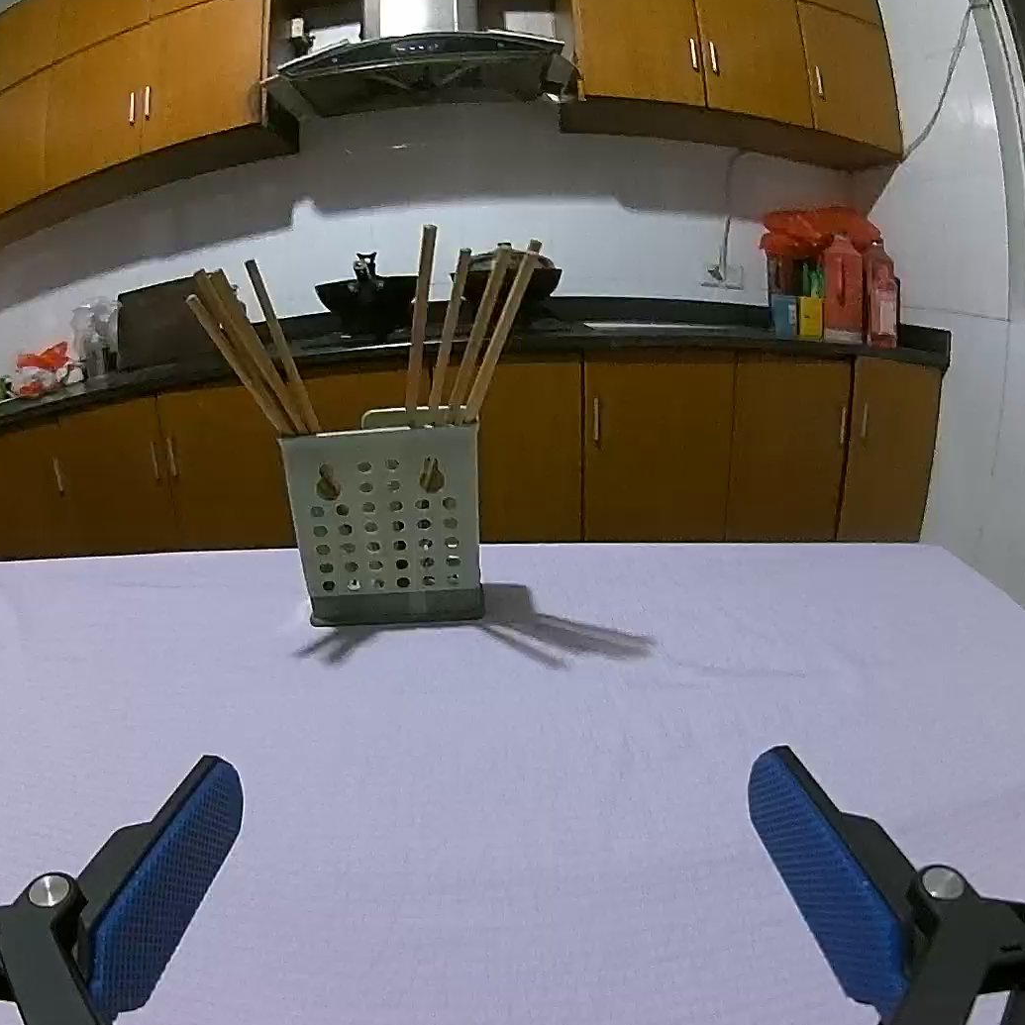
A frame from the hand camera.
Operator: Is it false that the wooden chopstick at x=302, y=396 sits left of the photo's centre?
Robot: no
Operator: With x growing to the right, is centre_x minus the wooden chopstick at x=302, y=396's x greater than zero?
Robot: yes
